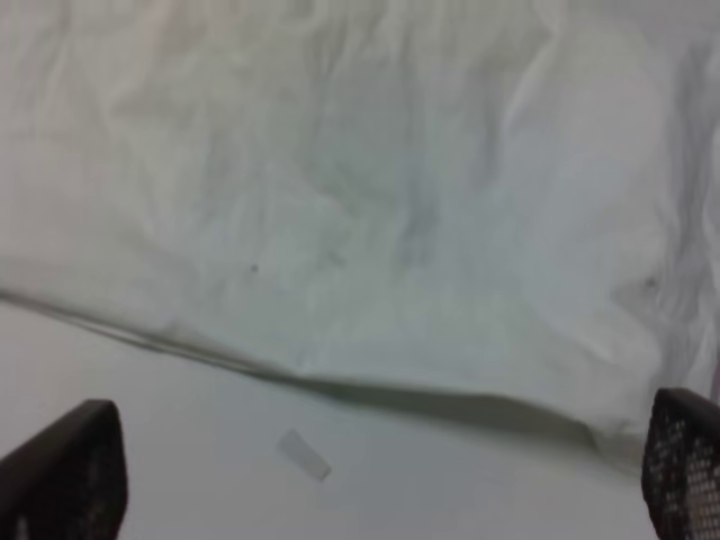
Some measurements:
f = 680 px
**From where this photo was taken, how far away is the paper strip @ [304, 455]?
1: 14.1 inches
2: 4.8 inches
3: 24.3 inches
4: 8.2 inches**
1: 14.1 inches

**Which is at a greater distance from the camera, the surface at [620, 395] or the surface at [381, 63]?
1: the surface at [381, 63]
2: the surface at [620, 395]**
1: the surface at [381, 63]

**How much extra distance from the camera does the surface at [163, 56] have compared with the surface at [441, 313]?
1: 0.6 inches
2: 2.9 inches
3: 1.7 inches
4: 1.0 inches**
2: 2.9 inches

